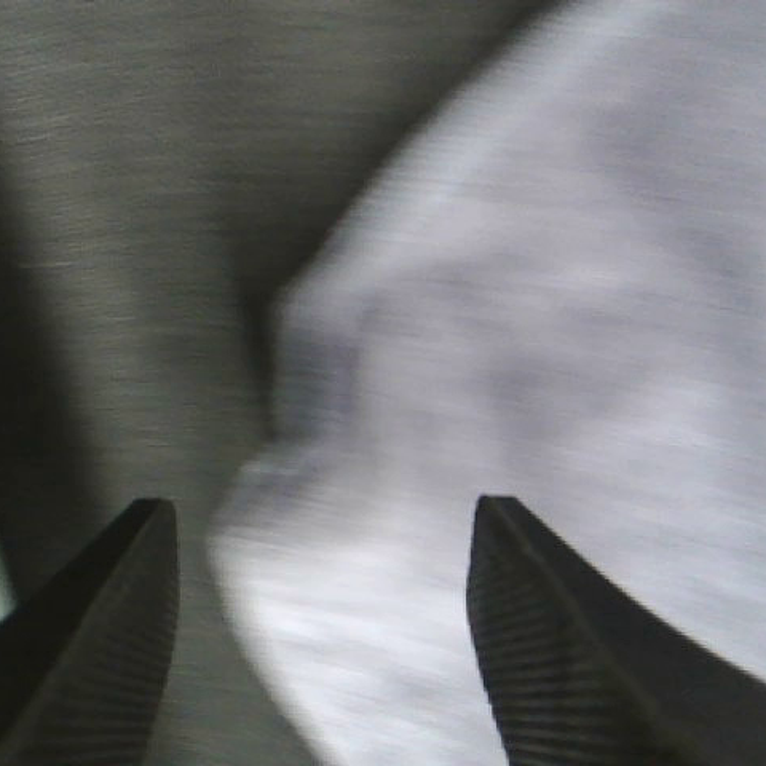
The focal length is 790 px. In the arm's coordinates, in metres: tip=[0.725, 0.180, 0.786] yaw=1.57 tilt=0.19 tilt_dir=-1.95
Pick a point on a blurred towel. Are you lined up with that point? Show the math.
Blurred towel: pixel (578, 319)
Going straight down, the gripper lands at: (362, 418)
Offset right in the picture ~ 0.044 m
Offset up in the picture ~ 0.026 m
Picture right, in the arm's axes = (cos(yaw), sin(yaw)) = (cos(1.57), sin(1.57)) = (0.001, 1.000)
Picture up, in the arm's axes = (-sin(yaw), cos(yaw)) = (-1.000, 0.001)
Move = offset right * picture right + offset up * picture up = 0.044 * (0.001, 1.000) + 0.026 * (-1.000, 0.001) = (-0.026, 0.044) m
Target = tip + move = (0.725, 0.180) + (-0.026, 0.044) = (0.699, 0.224) m
Length of the move = sqrt((-0.026)**2 + 0.044**2) = 0.051 m
Lined up (within 0.02 m)? 0.051 >= 0.02, so no
